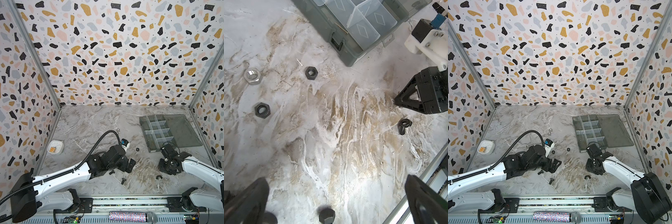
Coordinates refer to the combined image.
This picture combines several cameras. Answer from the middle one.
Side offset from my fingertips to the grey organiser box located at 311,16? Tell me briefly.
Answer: Roughly 4.9 cm to the left.
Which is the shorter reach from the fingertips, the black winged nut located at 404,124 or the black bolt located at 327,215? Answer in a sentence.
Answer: The black bolt sits closer.
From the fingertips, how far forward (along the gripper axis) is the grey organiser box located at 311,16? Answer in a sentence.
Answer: It's 27.1 cm.
